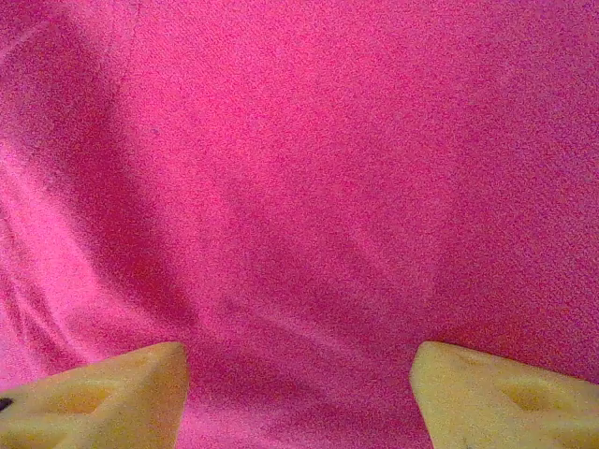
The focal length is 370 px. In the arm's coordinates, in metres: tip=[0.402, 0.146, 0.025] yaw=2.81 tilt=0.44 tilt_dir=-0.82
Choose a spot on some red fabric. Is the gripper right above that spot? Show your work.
Red fabric: at (300, 191)
Going straight down, the gripper lands at: (310, 350)
Gap right in the picture ≈ -0.002 m
Gap up in the picture ≈ 0.043 m
Picture right, in the arm's axes = (cos(yaw), sin(yaw)) = (cos(2.81), sin(2.81)) = (-0.946, 0.326)
Picture up, in the arm's axes = (-sin(yaw), cos(yaw)) = (-0.326, -0.946)
Move = gap right × picture right + gap up × picture up = -0.002 × (-0.946, 0.326) + 0.043 × (-0.326, -0.946) = (-0.012, -0.041) m
New position = tip + move = (0.402, 0.146) + (-0.012, -0.041) = (0.390, 0.105) m
Length of the move = √((-0.012)² + (-0.041)²) = 0.043 m
Lined up (within 0.02 m)? 0.043 ≥ 0.02, so no
